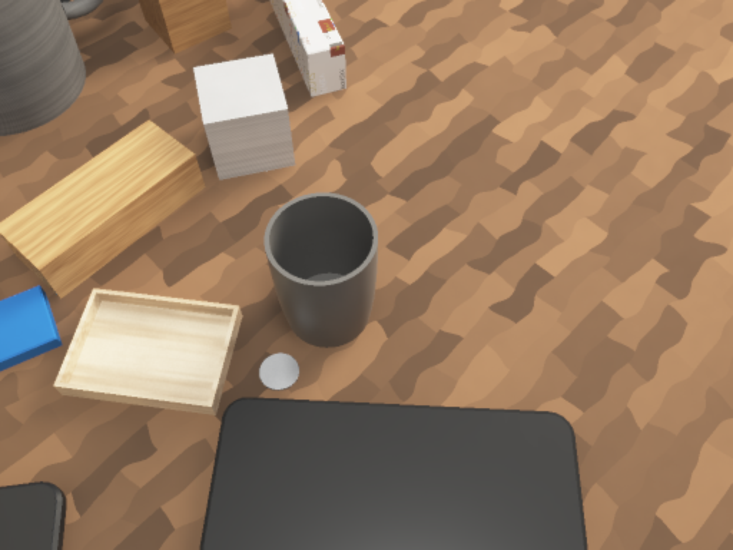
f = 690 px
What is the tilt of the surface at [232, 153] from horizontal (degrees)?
90
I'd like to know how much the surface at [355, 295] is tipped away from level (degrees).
89
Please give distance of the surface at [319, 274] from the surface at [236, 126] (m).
0.087
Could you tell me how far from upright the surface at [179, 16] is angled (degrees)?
0
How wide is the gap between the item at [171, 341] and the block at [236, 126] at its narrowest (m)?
0.082
